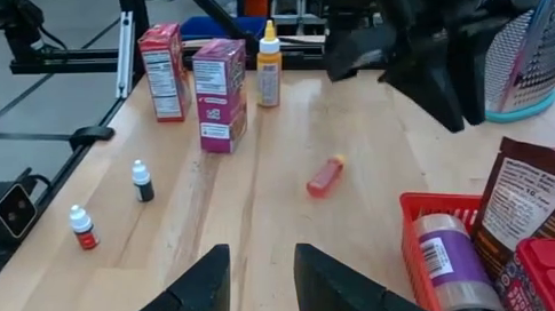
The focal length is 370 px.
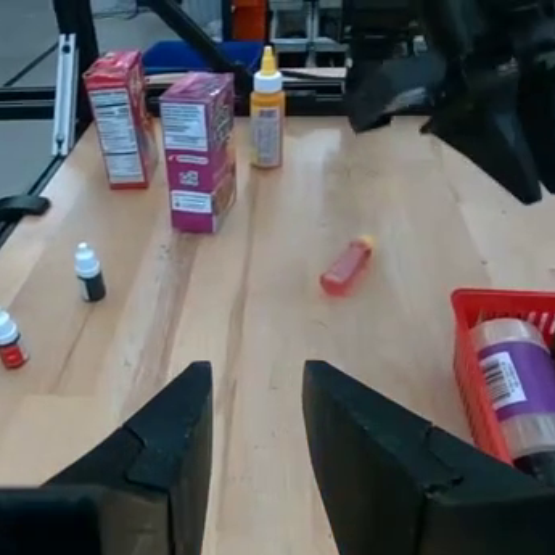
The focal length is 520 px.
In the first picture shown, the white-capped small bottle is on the left.
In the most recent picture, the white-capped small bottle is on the left.
